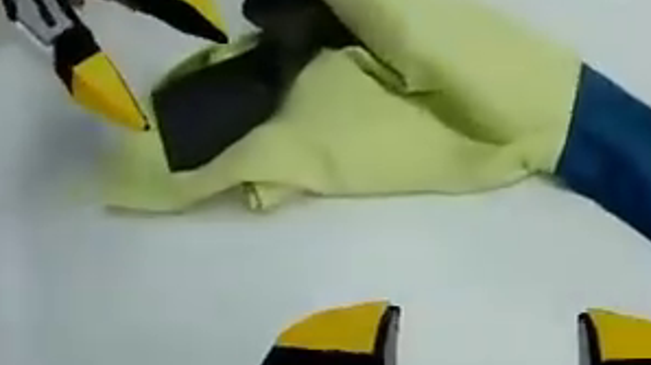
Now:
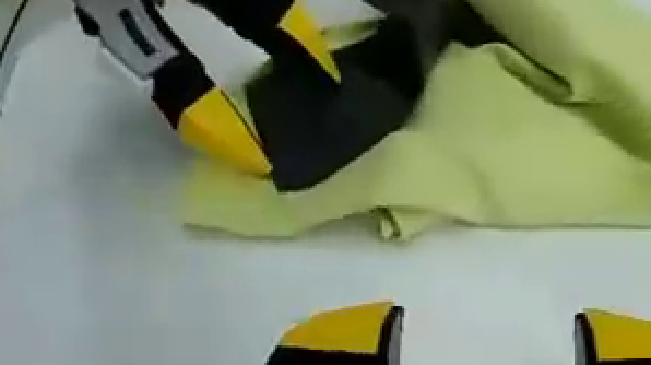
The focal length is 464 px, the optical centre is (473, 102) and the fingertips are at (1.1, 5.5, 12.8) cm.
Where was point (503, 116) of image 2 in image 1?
[354, 108]
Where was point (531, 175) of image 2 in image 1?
[369, 154]
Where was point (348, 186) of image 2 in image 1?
[224, 167]
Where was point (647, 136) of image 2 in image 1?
[469, 116]
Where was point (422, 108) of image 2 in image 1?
[288, 104]
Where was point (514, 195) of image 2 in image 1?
[353, 170]
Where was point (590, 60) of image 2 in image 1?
[422, 55]
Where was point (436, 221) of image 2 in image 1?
[290, 193]
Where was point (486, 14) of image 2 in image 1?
[345, 21]
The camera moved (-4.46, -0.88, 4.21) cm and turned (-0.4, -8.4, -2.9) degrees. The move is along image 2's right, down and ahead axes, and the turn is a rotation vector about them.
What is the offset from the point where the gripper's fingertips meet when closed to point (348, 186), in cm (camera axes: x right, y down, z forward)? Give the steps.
Match in image 1: (224, 167)
Lens distortion: too large to triangulate
Depth ≈ 18.8 cm
Right of the camera ≈ -5.3 cm
Down from the camera ≈ 3.5 cm
Offset = (right, down, depth) - fingertips = (-5.3, 3.5, 18.8) - (1.1, 5.5, 12.8) = (-6.4, -2.0, 6.0) cm
If I closed now, would that point be between the fingertips? no
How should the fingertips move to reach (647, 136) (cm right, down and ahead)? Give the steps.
Match in image 1: (469, 116)
Lens distortion: too large to triangulate
Depth ≈ 19.8 cm
Right of the camera ≈ 7.8 cm
Down from the camera ≈ 1.5 cm
Offset = (right, down, depth) - fingertips = (7.8, 1.5, 19.8) - (1.1, 5.5, 12.8) = (6.7, -4.0, 7.0) cm
If I closed now, would that point be between the fingertips? no
